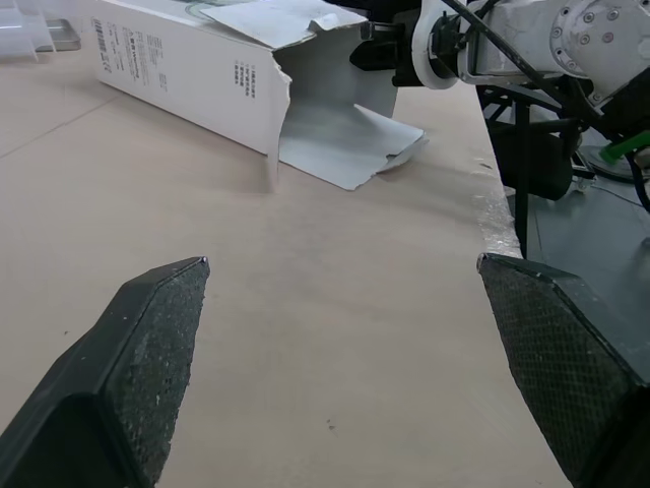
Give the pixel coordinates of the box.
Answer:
[203,60]

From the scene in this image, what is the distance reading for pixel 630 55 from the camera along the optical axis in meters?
0.233

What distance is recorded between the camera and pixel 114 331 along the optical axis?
0.062 m

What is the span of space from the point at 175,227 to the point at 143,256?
0.103ft

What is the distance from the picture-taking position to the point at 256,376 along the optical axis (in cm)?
17.7

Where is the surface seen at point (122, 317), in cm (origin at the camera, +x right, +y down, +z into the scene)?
(-3.3, 1.2, 6.5)

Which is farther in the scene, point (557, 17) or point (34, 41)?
point (34, 41)

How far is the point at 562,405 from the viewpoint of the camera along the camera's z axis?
6.9 cm

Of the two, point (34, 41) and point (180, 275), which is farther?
point (34, 41)

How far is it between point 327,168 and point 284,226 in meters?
0.087

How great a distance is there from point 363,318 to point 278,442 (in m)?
0.078

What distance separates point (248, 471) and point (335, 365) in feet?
0.195

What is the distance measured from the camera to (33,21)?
0.429 metres

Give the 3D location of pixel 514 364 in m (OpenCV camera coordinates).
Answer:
(0.040, 0.026, 0.085)

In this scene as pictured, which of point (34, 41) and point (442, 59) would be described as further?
point (34, 41)

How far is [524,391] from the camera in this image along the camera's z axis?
0.265ft

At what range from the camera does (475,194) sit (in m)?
0.337

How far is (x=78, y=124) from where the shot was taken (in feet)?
1.137
